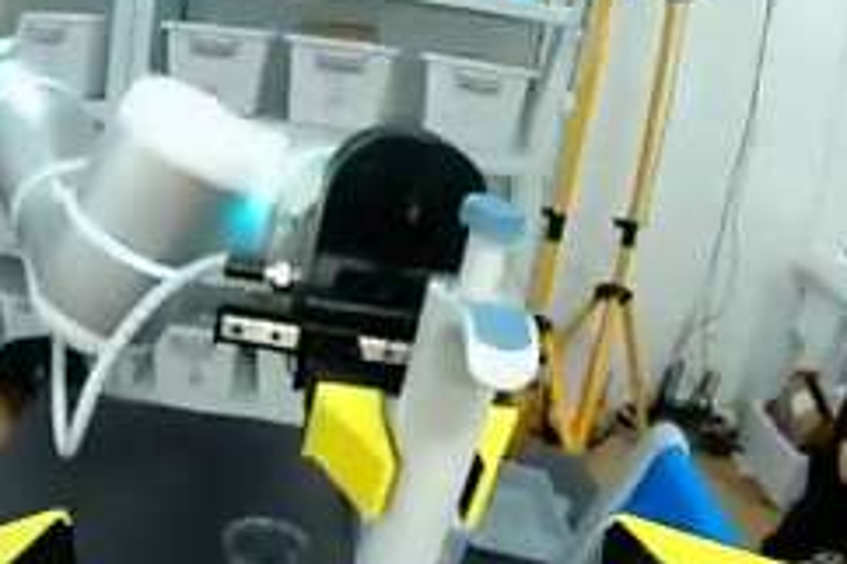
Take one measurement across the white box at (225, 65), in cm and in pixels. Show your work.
True size ≈ 26.0 cm
Endpoints: (170, 51), (265, 75)
Size in the image = sqrt((265 - 170)^2 + (75 - 51)^2) = 98 px
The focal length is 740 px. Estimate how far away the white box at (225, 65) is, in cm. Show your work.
Depth = focal length * true size / size in the image = 740 * 26.0 / 98 = 196.3 cm
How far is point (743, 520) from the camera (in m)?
2.039
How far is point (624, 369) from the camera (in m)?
2.587
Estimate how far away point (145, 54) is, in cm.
185.5
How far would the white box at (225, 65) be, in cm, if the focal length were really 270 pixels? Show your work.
Depth = focal length * true size / size in the image = 270 * 26.0 / 98 = 71.6 cm
